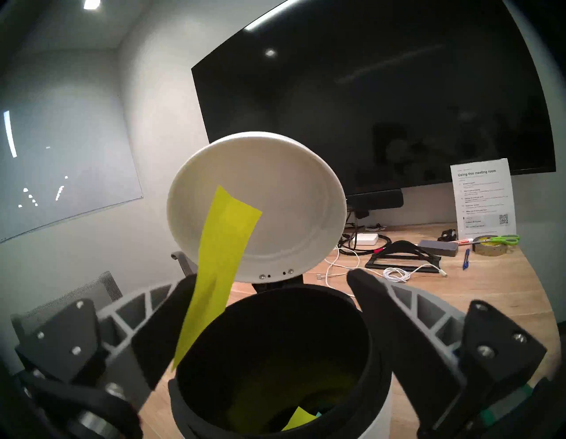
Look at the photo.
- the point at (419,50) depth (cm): 64.7
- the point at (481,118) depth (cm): 61.1
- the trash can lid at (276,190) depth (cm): 22.1
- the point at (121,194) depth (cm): 211.4
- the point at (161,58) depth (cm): 155.8
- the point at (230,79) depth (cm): 111.4
